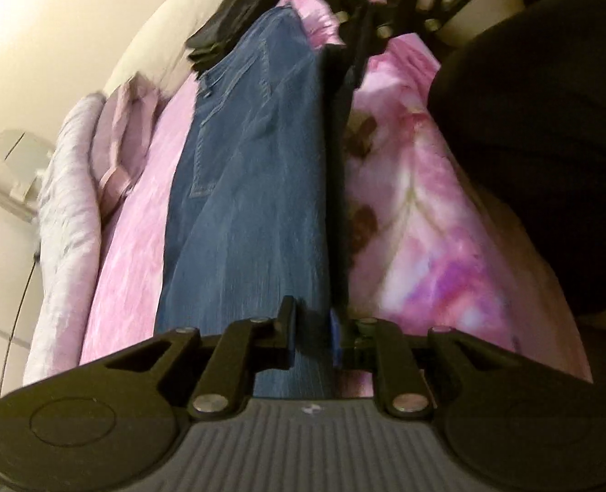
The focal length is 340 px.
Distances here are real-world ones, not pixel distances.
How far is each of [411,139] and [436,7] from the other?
96 millimetres

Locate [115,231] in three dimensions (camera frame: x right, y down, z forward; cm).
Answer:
(-51.9, -3.4, 84.2)

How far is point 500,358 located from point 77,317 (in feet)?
2.83

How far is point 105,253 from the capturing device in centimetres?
82.7

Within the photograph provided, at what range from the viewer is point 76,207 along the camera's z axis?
80.1cm

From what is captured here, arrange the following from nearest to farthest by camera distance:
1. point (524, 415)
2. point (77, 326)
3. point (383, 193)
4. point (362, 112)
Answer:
point (524, 415), point (383, 193), point (362, 112), point (77, 326)

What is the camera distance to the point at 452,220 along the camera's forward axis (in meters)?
0.15

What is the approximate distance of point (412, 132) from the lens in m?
0.20

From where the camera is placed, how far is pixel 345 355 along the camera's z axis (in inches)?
4.07

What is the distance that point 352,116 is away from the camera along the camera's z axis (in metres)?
0.24

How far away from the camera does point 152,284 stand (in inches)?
17.30

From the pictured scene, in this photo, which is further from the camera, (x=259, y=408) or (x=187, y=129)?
(x=187, y=129)

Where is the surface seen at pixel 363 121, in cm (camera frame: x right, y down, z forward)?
(4.3, -8.9, 23.1)

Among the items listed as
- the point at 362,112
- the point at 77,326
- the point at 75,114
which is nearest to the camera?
the point at 362,112

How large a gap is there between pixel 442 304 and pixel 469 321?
15 millimetres

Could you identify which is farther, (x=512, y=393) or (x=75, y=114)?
(x=75, y=114)

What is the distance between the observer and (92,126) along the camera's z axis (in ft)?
2.96

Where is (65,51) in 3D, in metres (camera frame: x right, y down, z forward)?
(-1.035, -0.808, 1.010)

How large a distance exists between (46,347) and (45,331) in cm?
6.8

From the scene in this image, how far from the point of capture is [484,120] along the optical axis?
229 mm

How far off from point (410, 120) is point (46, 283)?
1.32 m

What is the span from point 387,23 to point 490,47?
9.3 cm

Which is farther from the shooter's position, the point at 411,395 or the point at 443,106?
the point at 443,106
